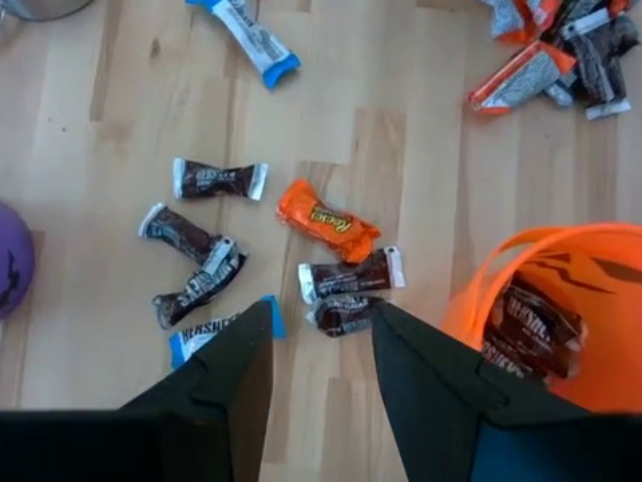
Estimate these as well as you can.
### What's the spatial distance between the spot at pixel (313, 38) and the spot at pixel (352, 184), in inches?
Just about 5.0 in.

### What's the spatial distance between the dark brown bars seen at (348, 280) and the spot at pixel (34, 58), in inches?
Just about 12.8 in.

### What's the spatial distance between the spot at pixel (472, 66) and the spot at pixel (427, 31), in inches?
Just about 1.9 in.

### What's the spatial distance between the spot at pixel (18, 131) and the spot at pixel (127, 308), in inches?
Just about 7.0 in.

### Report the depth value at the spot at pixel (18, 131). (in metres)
Estimated at 0.341 m.

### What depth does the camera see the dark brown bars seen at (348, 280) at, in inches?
About 13.0 in from the camera.

